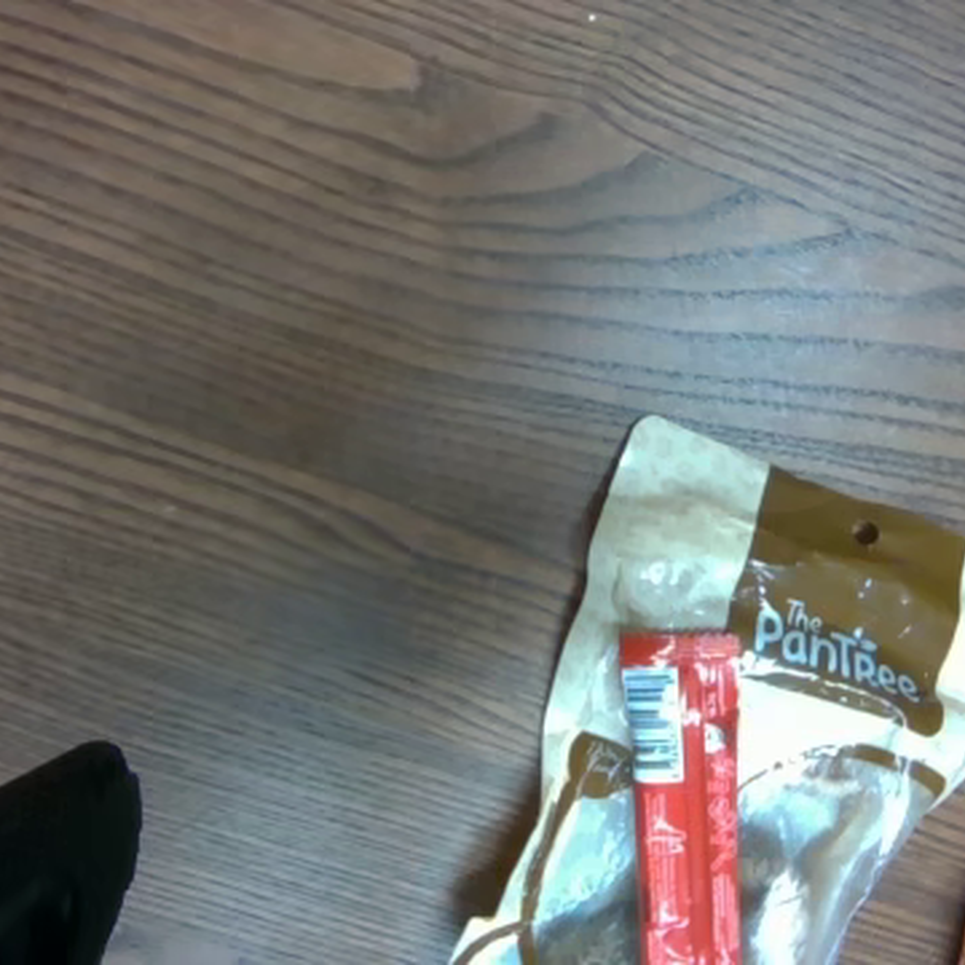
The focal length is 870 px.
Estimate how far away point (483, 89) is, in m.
0.25
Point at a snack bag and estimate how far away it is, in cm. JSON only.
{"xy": [893, 625], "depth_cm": 25.7}
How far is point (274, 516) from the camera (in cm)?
26.1
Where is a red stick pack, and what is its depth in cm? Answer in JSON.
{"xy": [679, 666], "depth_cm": 24.4}
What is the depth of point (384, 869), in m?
0.28
